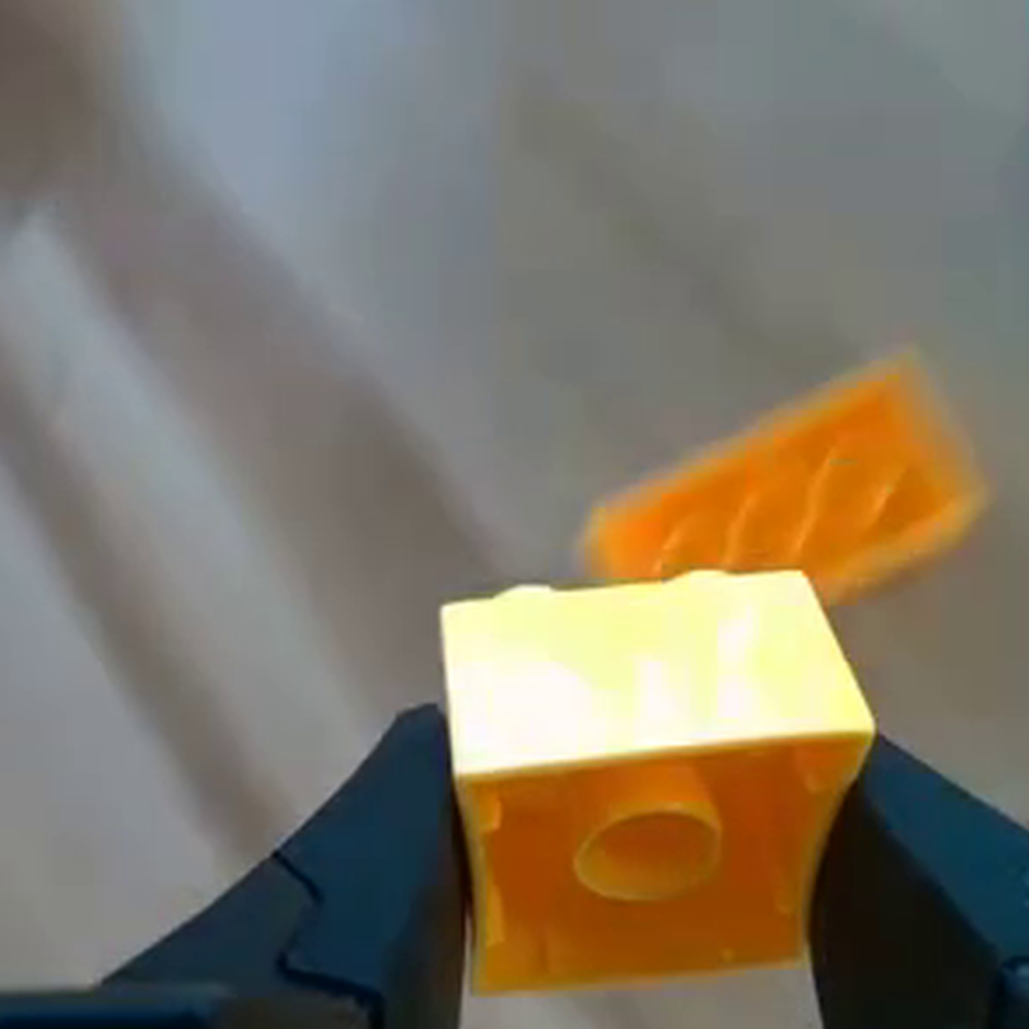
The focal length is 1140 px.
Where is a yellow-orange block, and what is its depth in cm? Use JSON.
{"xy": [796, 491], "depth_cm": 20.5}
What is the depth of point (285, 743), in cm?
24.6
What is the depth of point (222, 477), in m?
0.260
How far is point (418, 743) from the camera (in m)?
0.097
